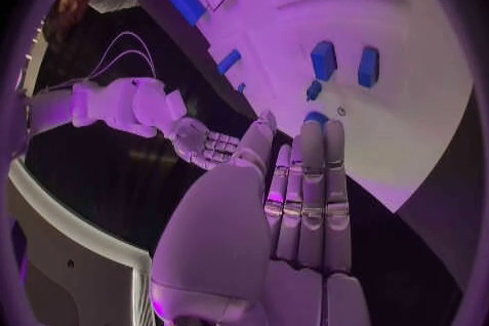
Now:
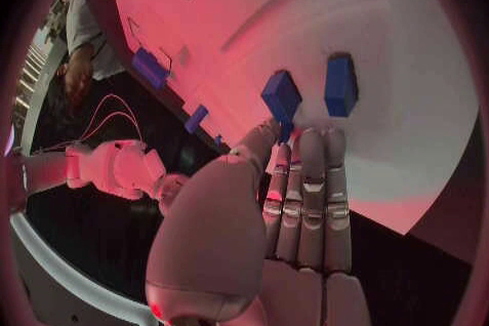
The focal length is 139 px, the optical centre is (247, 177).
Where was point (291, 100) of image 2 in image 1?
[330, 66]
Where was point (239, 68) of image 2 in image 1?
[289, 27]
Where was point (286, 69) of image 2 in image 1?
[331, 42]
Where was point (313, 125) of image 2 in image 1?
[340, 90]
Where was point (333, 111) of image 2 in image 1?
[361, 81]
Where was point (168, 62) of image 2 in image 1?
[218, 1]
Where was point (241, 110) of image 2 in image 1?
[277, 63]
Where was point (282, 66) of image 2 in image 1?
[328, 38]
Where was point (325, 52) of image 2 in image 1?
[362, 42]
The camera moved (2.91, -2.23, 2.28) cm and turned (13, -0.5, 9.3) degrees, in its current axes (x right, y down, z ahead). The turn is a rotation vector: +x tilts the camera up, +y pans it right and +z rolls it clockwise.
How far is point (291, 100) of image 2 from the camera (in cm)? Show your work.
Same point in image 1: (330, 66)
Lens distortion: too large to triangulate
Depth ≈ 7.6 cm
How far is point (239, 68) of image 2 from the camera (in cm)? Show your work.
Same point in image 1: (289, 27)
Lens distortion: too large to triangulate
Depth ≈ 9.4 cm
